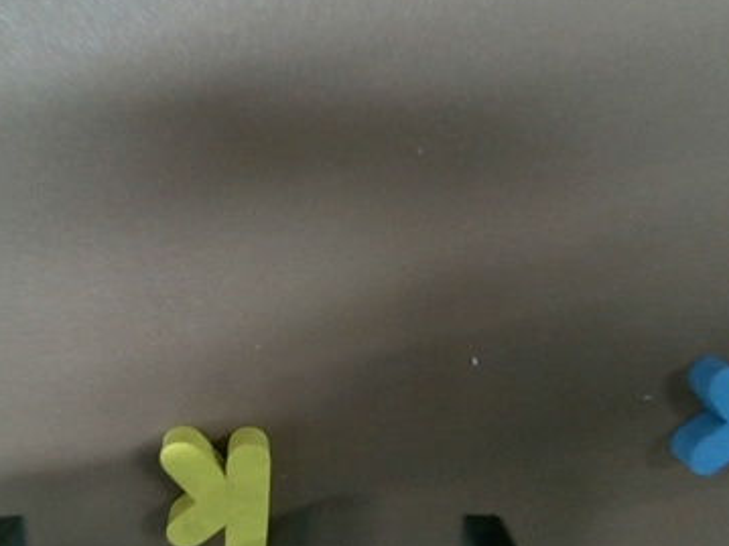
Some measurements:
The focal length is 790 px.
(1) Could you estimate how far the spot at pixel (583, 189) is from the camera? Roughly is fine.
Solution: 6 in
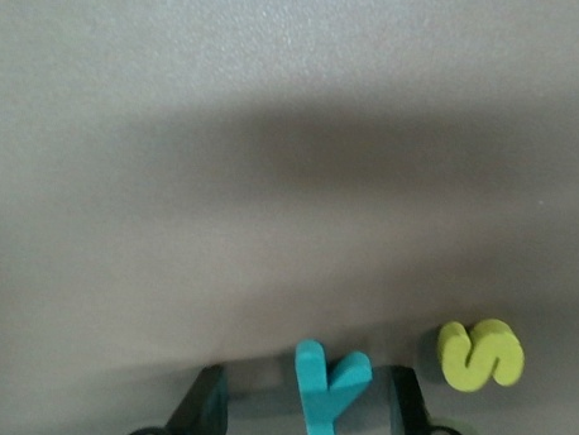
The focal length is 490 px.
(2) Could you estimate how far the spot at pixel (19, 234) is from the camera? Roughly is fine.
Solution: 6 in
